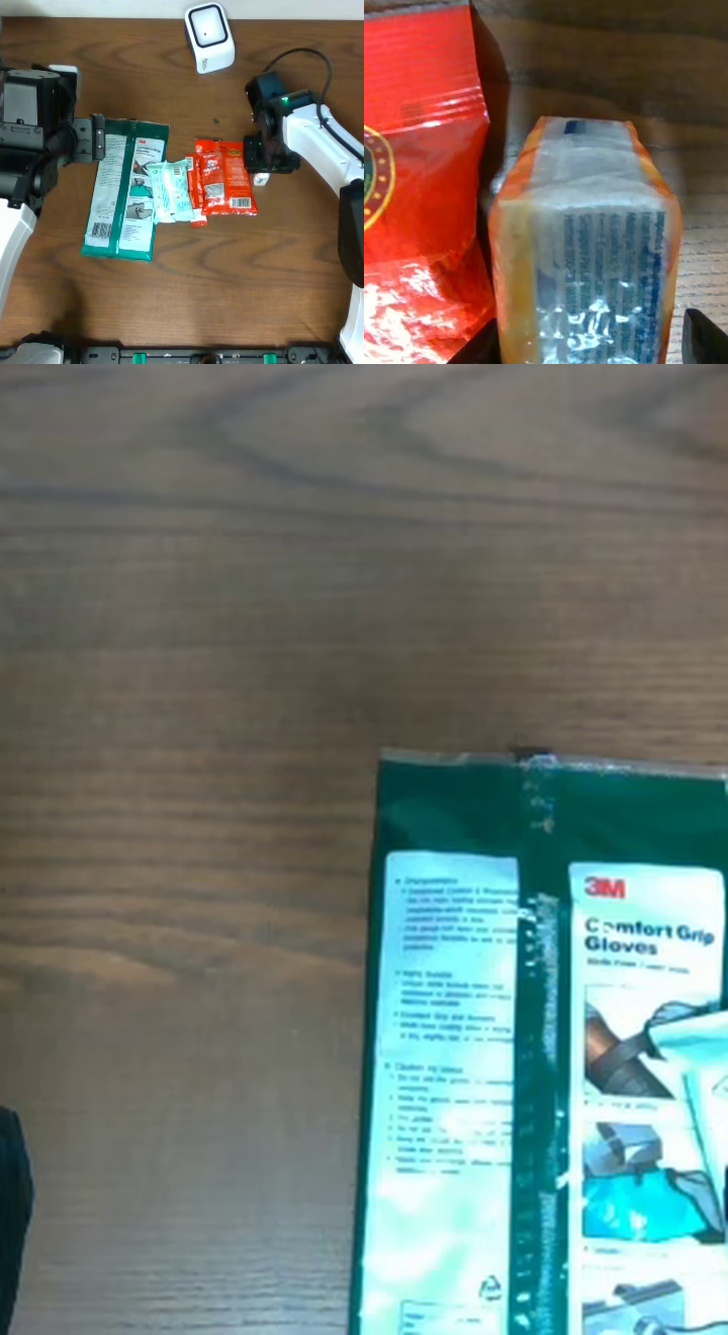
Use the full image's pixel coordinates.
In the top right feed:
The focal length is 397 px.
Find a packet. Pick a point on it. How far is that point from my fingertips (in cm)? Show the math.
Where the fingertips would meet: at (586, 348), depth: about 9.5 cm
Packet: at (589, 218), depth: about 5.8 cm
Ahead = object depth - fingertip depth = 5.8 - 9.5 = -3.7 cm
Right of the fingertips: about 0.1 cm
Down from the fingertips: about -3.3 cm
Straight-line distance = sqrt(ahead^2 + right^2 + down^2) = sqrt((-3.7)^2 + 0.1^2 + (-3.3)^2) = 5.0 cm
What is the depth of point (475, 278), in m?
0.096
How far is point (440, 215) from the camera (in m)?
0.086
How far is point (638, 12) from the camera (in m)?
0.091
